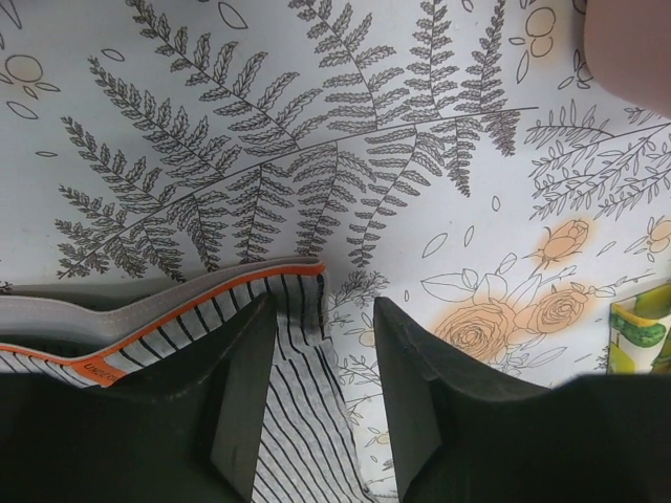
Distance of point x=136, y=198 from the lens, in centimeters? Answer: 12.5 centimeters.
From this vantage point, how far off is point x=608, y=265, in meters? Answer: 0.174 meters.
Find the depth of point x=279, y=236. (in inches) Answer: 5.5 inches.
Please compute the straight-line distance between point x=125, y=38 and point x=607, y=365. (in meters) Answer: 0.253 meters.
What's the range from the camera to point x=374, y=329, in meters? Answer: 0.138 meters.
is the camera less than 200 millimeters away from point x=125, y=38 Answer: Yes.
